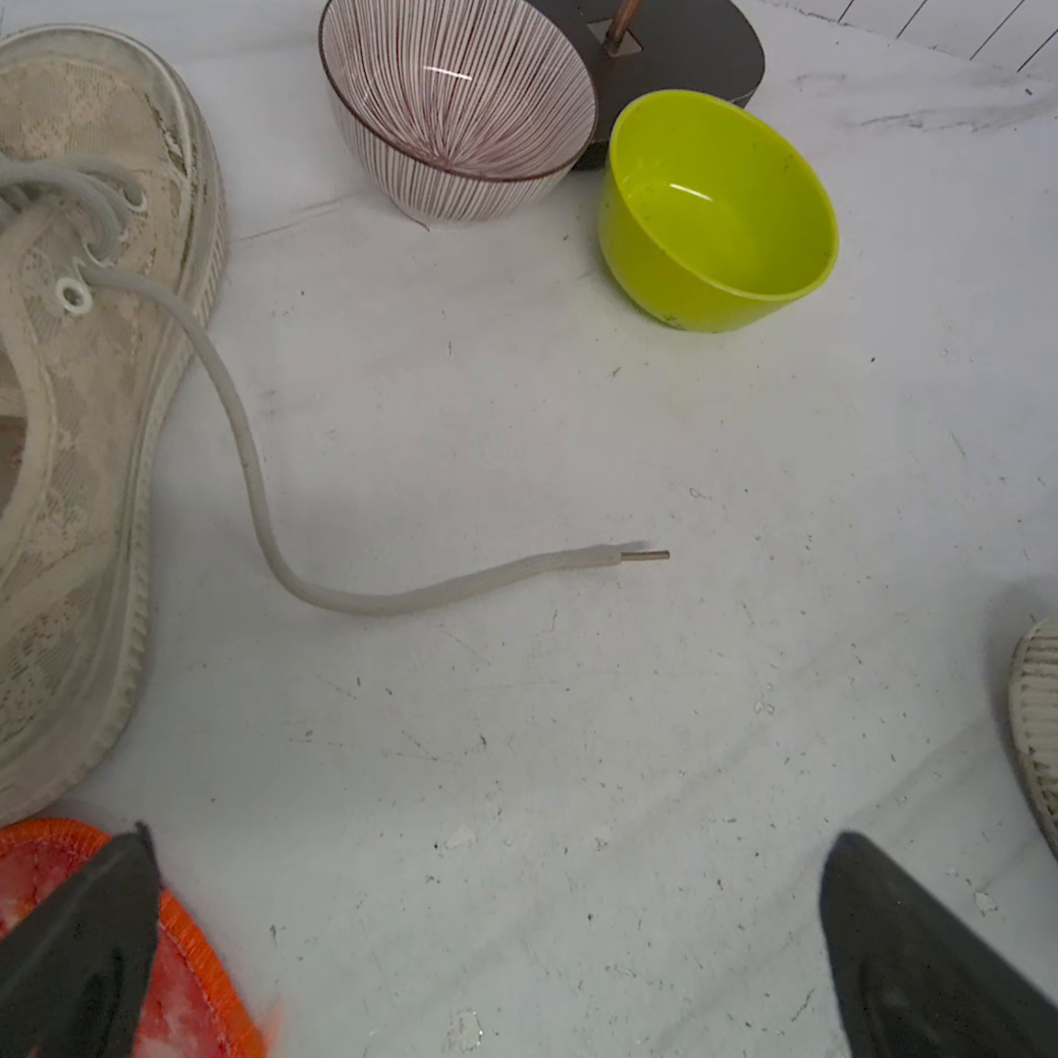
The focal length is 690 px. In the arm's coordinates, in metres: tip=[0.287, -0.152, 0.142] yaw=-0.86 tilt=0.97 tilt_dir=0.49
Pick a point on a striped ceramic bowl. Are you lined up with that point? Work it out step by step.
Striped ceramic bowl: at (457, 82)
Spot straight below the gripper: (336, 852)
Offset right in the image ~ 0.025 m
Offset up in the image ~ 0.295 m
Image right, in the arm's axes = (cos(yaw), sin(yaw)) = (cos(-0.86), sin(-0.86)) = (0.652, -0.758)
Image up, in the arm's axes = (-sin(yaw), cos(yaw)) = (0.758, 0.652)
Move = offset right * image right + offset up * image up = 0.025 * (0.652, -0.758) + 0.295 * (0.758, 0.652) = (0.240, 0.173) m
Goal = tip + move = (0.287, -0.152) + (0.240, 0.173) = (0.527, 0.021) m
Distance to move = sqrt(0.240**2 + 0.173**2) = 0.296 m
Lined up (within 0.02 m)? 0.296 >= 0.02, so no
